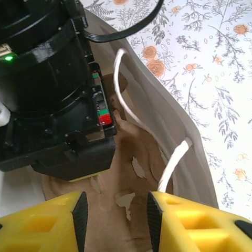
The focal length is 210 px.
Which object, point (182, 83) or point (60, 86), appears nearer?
point (60, 86)

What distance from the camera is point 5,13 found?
0.243ft

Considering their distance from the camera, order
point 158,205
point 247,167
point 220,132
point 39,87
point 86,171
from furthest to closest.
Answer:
1. point 220,132
2. point 247,167
3. point 86,171
4. point 39,87
5. point 158,205

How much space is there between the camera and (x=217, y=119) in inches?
13.65

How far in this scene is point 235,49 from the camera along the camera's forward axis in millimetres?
367

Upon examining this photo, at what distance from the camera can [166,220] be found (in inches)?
2.66

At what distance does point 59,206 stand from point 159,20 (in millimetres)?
447

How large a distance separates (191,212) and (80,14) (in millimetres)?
99

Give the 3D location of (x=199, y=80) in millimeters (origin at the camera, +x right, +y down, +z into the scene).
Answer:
(130, -82, 373)

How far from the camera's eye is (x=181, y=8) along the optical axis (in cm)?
42.3

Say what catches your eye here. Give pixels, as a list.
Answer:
- white cord handle (172, 168)
- brown moulded-pulp cup carrier (112, 172)

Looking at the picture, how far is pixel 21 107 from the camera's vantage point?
0.11 metres

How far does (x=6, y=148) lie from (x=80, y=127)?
41 mm

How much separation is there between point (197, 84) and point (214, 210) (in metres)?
0.33

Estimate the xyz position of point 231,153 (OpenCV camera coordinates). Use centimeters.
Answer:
(16.4, 4.3, 32.7)

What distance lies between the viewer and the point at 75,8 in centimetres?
9.4

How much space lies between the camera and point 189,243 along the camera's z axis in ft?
0.18

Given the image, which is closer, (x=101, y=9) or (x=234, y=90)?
(x=234, y=90)
